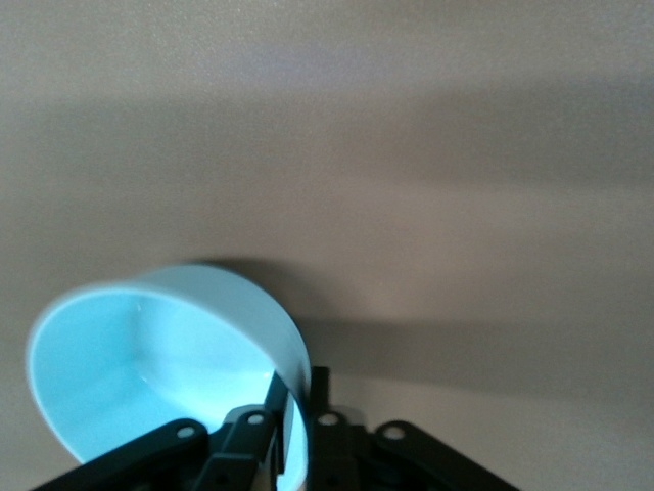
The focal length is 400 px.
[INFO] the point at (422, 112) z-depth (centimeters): 13.4
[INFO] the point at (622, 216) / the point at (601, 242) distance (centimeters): 1.1
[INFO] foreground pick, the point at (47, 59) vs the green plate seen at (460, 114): not visible
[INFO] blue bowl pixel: (154, 358)
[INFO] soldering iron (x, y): soldering iron not visible
